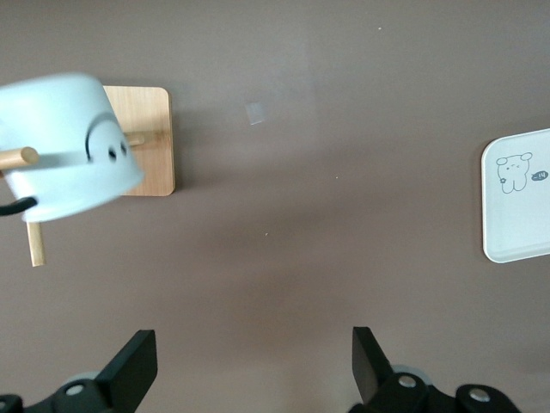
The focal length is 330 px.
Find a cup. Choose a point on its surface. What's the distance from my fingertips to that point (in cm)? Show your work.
Where the fingertips would meet: at (256, 336), depth ≈ 16.4 cm
Cup: at (60, 115), depth ≈ 20.5 cm
Ahead = object depth − fingertip depth = 20.5 − 16.4 = 4.1 cm
Right of the fingertips ≈ -12.5 cm
Down from the fingertips ≈ -12.1 cm
Total distance = √(ahead² + right² + down²) = √(4.1² + (-12.5)² + (-12.1)²) = 17.9 cm
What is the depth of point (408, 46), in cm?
48.7
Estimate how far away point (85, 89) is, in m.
0.219
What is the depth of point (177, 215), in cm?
53.4
